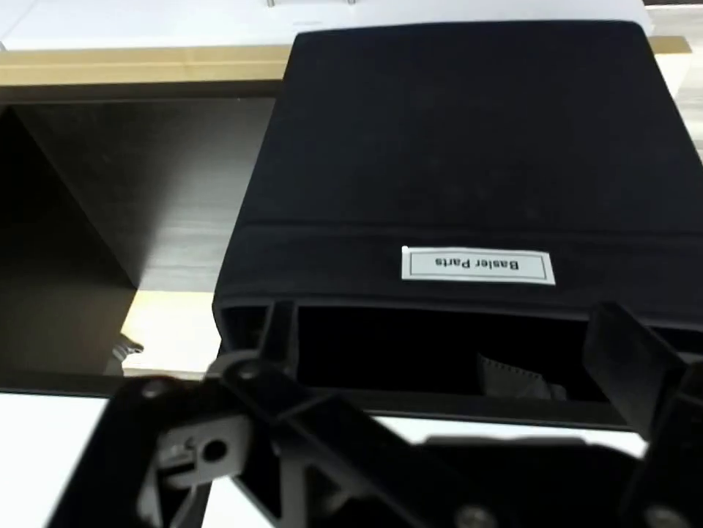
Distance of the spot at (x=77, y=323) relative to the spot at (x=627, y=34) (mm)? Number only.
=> 749
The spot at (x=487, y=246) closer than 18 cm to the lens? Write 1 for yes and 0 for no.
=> 0
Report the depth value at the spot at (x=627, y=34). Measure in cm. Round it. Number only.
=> 48
